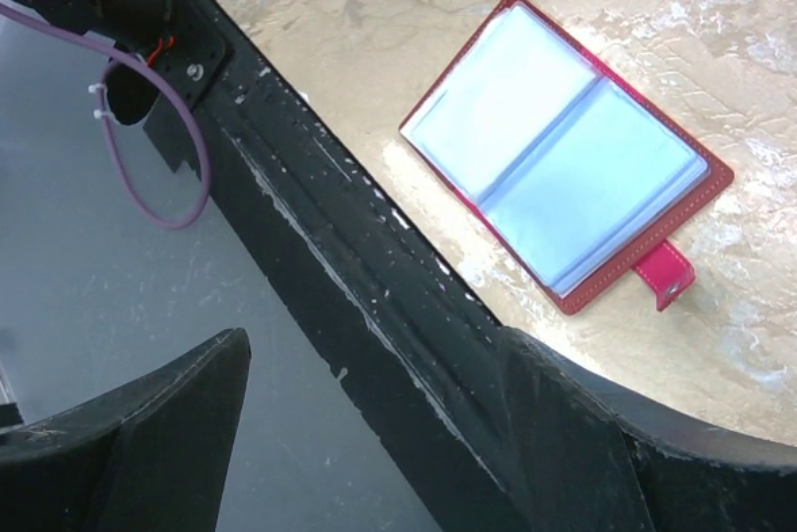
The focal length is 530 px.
The red cover at (720, 176) would fall on which page of a book spread, right or left, if the image is printed mirrored?
left

What sign is the red cover at (720, 176)'s horizontal offset from centre if rightward counts as positive, positive or negative?
positive

